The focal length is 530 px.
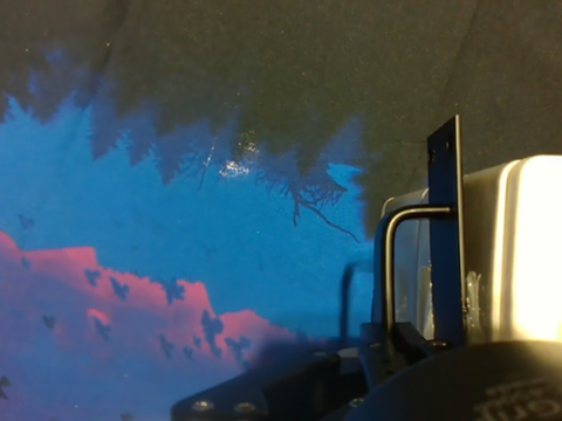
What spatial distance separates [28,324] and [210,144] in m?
0.169

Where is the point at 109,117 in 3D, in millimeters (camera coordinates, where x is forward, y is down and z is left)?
(365, -63, 116)

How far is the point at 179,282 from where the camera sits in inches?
14.30

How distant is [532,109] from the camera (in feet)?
1.246

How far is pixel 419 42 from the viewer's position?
1.238ft

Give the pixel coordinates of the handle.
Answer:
(391, 269)

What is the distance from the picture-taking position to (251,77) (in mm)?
371

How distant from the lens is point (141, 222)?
1.193ft

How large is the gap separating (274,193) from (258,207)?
0.015 m

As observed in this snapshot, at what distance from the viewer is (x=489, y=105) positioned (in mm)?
379

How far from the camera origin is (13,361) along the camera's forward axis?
1.165ft

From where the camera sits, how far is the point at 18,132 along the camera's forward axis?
0.361m

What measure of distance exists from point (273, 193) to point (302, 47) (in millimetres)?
105

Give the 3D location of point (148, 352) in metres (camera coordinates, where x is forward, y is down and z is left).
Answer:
(0.360, 0.096, 0.089)

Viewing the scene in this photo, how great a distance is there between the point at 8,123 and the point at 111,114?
6.7 centimetres
